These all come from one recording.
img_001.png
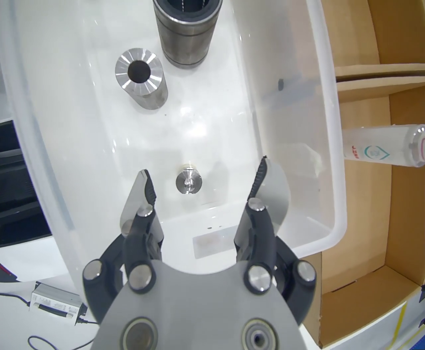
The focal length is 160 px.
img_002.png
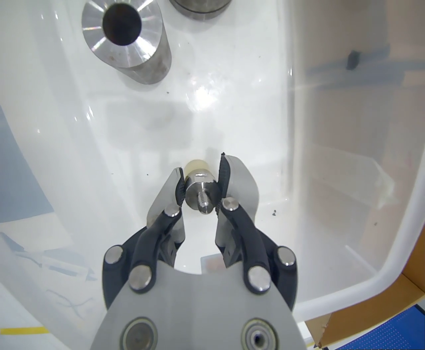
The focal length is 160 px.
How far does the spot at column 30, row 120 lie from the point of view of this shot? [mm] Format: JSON {"answer_mm": 122}
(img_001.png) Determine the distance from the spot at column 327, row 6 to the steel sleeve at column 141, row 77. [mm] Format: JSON {"answer_mm": 256}
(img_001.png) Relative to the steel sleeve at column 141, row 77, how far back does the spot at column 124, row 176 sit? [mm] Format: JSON {"answer_mm": 51}
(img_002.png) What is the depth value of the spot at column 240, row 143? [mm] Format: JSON {"answer_mm": 145}
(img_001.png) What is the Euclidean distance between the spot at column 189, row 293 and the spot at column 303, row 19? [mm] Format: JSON {"answer_mm": 166}
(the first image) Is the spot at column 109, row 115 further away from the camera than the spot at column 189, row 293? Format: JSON {"answer": true}
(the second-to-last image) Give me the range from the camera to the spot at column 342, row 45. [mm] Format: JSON {"answer_mm": 190}
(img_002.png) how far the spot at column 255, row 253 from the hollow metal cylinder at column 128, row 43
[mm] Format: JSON {"answer_mm": 114}
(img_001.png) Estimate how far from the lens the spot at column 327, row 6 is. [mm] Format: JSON {"answer_mm": 181}
